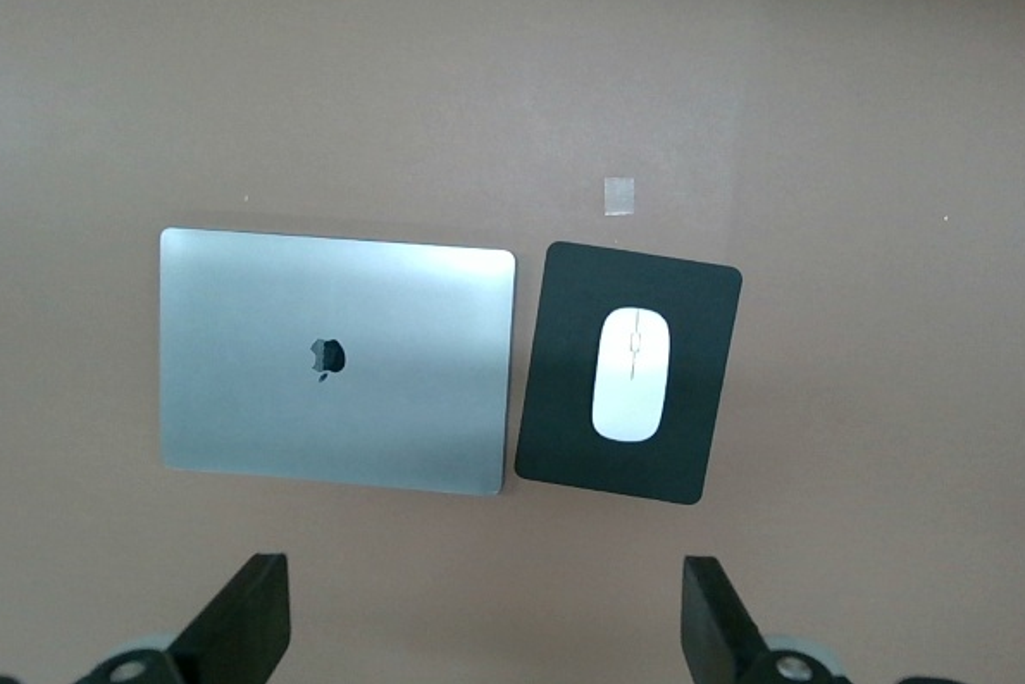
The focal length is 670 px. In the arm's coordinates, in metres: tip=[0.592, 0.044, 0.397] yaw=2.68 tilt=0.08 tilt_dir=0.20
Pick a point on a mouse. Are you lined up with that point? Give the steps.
Mouse: at (631, 376)
Going straight down, the gripper lands at: (548, 326)
Gap right in the image ≈ 0.070 m
Gap up in the image ≈ -0.044 m
Image right, in the arm's axes = (cos(yaw), sin(yaw)) = (cos(2.68), sin(2.68)) = (-0.895, 0.445)
Image up, in the arm's axes = (-sin(yaw), cos(yaw)) = (-0.445, -0.895)
Move = gap right × image right + gap up × image up = 0.070 × (-0.895, 0.445) + (-0.044) × (-0.445, -0.895) = (-0.043, 0.071) m
Target = tip + move = (0.592, 0.044) + (-0.043, 0.071) = (0.549, 0.115) m
Length of the move = √((-0.043)² + 0.071²) = 0.083 m
Lined up (within 0.02 m)? 0.083 ≥ 0.02, so no
